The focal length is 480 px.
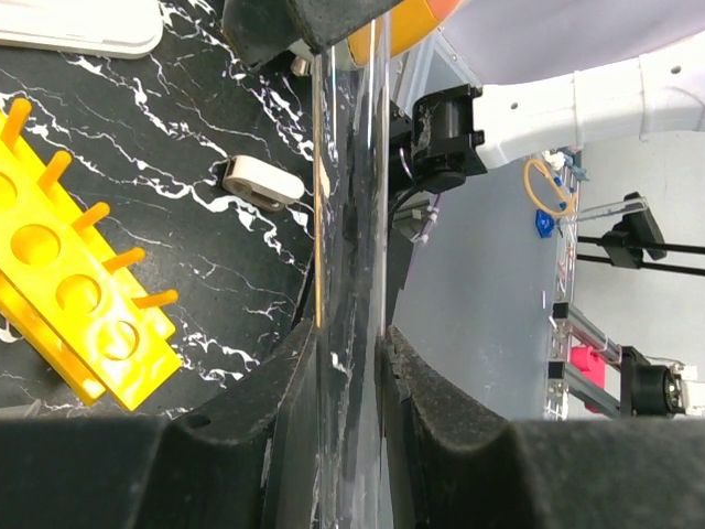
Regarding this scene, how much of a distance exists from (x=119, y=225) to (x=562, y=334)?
0.741 metres

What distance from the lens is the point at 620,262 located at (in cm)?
196.0

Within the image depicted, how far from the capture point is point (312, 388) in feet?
0.292

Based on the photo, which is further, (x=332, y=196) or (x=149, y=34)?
(x=149, y=34)

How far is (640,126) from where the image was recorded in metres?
0.379

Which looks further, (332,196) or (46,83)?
(46,83)

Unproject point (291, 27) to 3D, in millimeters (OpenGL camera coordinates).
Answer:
(-16, 61, -123)

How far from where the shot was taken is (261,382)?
0.092 m

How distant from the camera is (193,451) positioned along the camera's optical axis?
37 millimetres

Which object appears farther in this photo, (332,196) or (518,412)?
(518,412)

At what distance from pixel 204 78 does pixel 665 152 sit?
8.659 feet

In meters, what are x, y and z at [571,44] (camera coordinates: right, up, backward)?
(0.312, 0.313, -0.673)

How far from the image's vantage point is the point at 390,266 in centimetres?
55.3

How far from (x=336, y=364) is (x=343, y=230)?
3.4cm

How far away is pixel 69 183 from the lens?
337 millimetres

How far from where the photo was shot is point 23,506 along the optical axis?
0.100ft

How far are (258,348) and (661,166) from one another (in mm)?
2603
